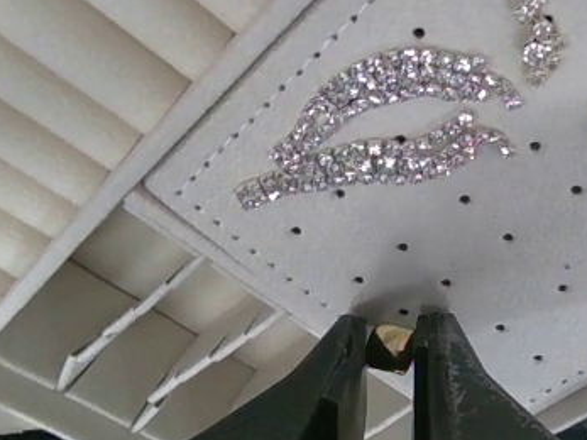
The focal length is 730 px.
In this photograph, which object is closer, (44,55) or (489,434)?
(489,434)

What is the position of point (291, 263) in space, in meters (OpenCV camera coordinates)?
(0.000, 0.008, 0.146)

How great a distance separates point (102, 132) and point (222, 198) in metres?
0.026

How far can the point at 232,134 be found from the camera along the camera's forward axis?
13.2cm

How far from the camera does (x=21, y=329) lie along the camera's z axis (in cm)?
18.4

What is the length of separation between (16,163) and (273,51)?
62 millimetres

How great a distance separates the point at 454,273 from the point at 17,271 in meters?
0.096

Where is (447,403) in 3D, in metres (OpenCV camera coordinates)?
(0.020, 0.024, 0.094)

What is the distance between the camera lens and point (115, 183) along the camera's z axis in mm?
141

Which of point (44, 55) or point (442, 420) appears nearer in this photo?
point (442, 420)

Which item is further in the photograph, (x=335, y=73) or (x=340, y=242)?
(x=340, y=242)

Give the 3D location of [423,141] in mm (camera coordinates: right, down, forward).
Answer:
(23, -14, 124)

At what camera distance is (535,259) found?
0.440 feet

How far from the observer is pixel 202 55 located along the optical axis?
0.130 m

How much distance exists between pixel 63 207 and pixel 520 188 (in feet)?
0.306

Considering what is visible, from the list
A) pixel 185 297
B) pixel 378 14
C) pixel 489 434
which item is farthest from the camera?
pixel 185 297

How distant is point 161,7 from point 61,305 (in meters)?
0.095

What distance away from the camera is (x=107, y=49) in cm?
13.3

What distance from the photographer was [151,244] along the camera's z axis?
20.1 centimetres

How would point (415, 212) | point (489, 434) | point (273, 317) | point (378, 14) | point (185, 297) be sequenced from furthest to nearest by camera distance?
1. point (185, 297)
2. point (273, 317)
3. point (415, 212)
4. point (378, 14)
5. point (489, 434)

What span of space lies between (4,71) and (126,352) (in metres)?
0.083

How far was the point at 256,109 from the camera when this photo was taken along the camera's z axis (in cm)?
12.8

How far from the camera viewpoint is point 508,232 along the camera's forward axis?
0.132 meters
